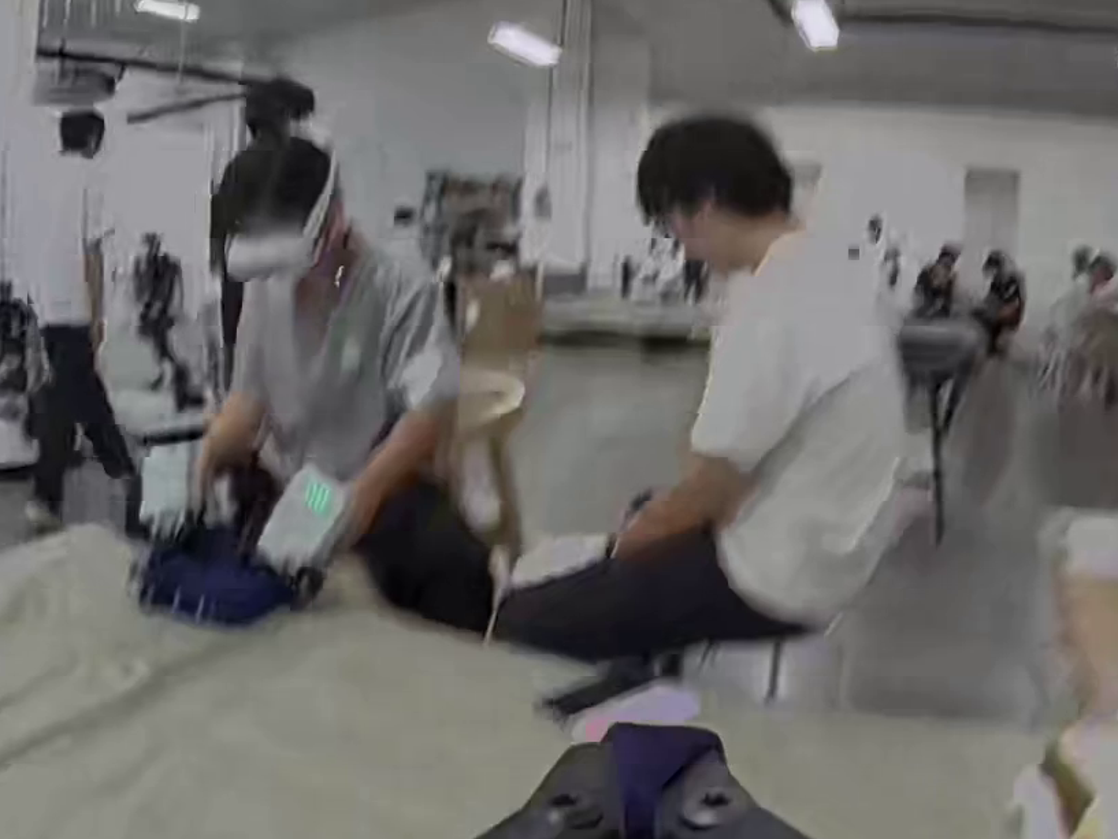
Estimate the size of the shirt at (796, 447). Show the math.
Actual span ~ 54.7 cm
Opposite edges: (780, 617), (817, 241)
Span in pixels = sqrt((817 - 780)**2 + (617 - 241)**2) = 378 px
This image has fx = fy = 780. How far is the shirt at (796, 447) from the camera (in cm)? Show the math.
Distance = focal length * actual span / span in pixels = 780 * 54.7 / 378 = 112.9 cm
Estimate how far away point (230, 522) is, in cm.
127.6
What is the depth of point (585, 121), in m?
8.931
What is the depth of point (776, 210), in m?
1.142
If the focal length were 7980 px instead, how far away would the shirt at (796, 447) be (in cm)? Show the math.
Distance = focal length * actual span / span in pixels = 7980 * 54.7 / 378 = 1154.8 cm
